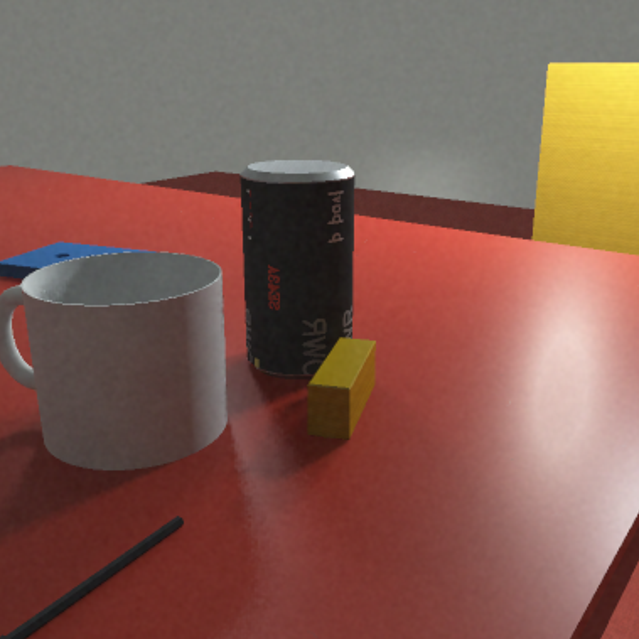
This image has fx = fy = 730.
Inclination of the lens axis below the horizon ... 20°
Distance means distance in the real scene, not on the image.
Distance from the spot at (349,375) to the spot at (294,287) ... 7 cm
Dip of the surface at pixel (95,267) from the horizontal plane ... 90°
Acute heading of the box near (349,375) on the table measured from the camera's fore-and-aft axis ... 15°
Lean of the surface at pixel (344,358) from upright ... 90°
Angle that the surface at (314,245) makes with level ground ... 90°
